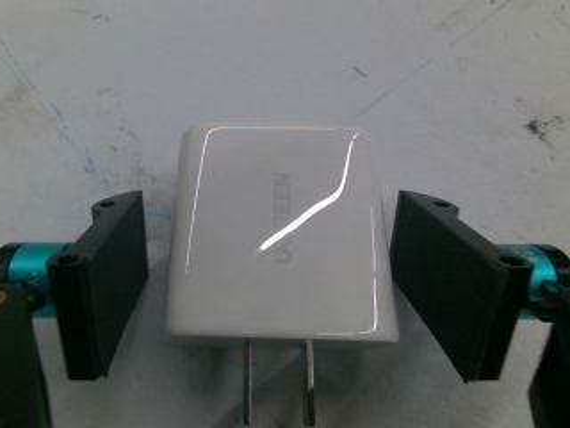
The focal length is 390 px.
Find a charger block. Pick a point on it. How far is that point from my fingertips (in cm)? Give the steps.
Where the fingertips would meet: pixel (268, 239), depth: about 11.4 cm
Charger block: pixel (280, 277), depth: about 7.8 cm
Ahead = object depth - fingertip depth = 7.8 - 11.4 = -3.6 cm
Right of the fingertips: about 0.0 cm
Down from the fingertips: about 0.5 cm
Straight-line distance = sqrt(ahead^2 + right^2 + down^2) = sqrt((-3.6)^2 + 0.0^2 + 0.5^2) = 3.6 cm
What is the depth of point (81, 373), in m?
0.069
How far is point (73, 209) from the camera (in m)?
0.113
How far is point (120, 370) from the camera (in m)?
0.096
